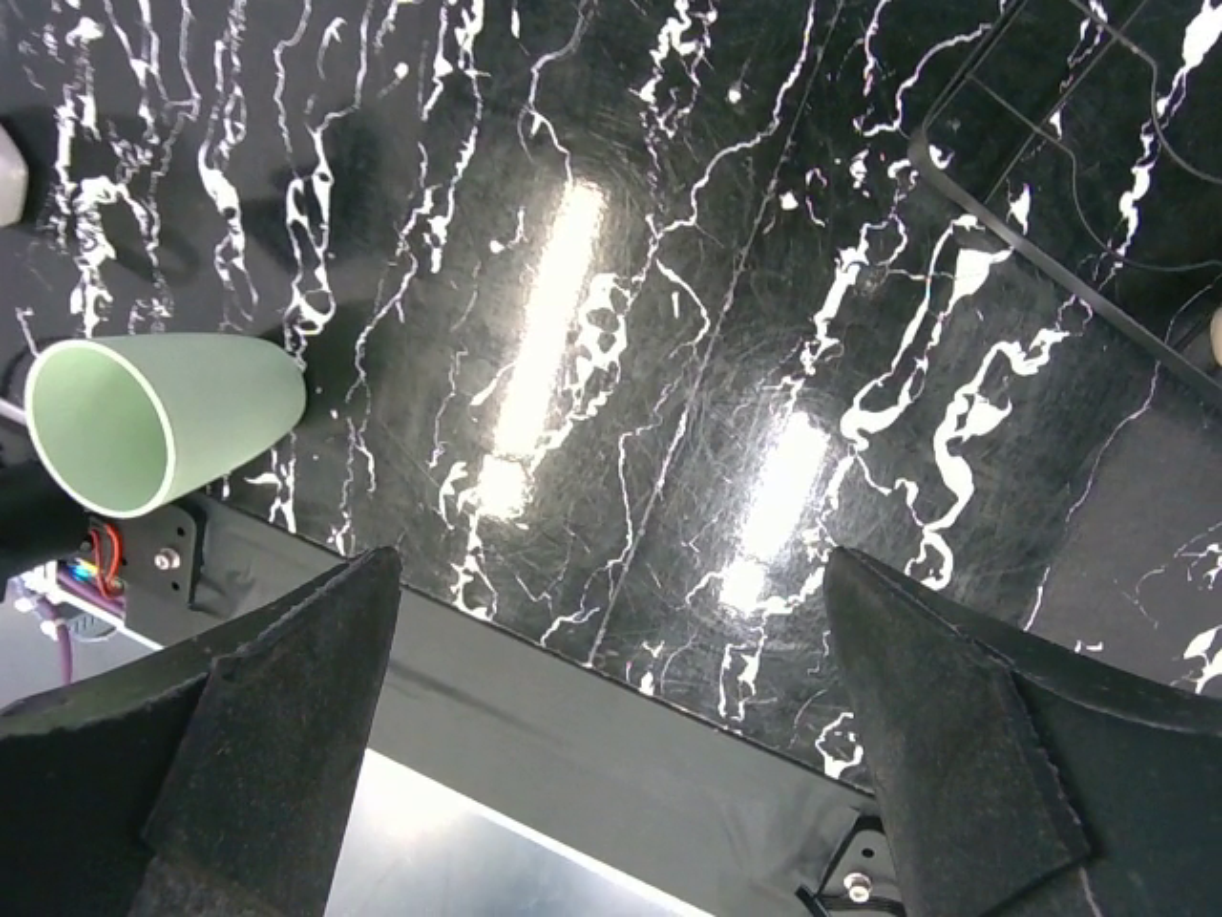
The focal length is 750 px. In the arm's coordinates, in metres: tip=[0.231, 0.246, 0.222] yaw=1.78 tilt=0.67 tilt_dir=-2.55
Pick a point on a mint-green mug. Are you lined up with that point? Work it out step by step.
Mint-green mug: at (163, 409)
Going straight down, the gripper lands at: (744, 397)
Gap right in the image ~ -0.224 m
Gap up in the image ~ 0.004 m
Image right, in the arm's axes = (cos(yaw), sin(yaw)) = (cos(1.78), sin(1.78)) = (-0.208, 0.978)
Image up, in the arm's axes = (-sin(yaw), cos(yaw)) = (-0.978, -0.208)
Move = gap right * image right + gap up * image up = -0.224 * (-0.208, 0.978) + 0.004 * (-0.978, -0.208) = (0.043, -0.220) m
New position = tip + move = (0.231, 0.246) + (0.043, -0.220) = (0.274, 0.026) m
Distance to move = sqrt(0.043**2 + (-0.220)**2) = 0.224 m
Lined up (within 0.02 m)? 0.224 >= 0.02, so no
